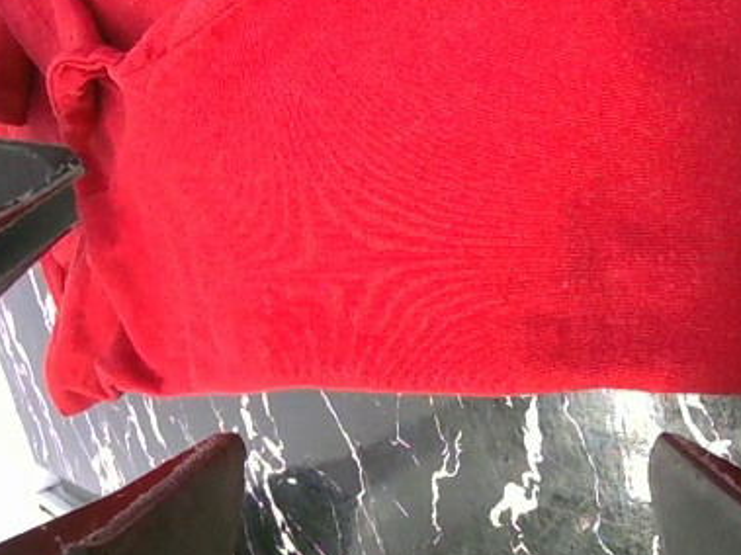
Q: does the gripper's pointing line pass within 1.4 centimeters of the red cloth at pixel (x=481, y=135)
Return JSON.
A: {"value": false}
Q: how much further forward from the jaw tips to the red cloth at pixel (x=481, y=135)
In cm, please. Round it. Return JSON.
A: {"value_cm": 7}
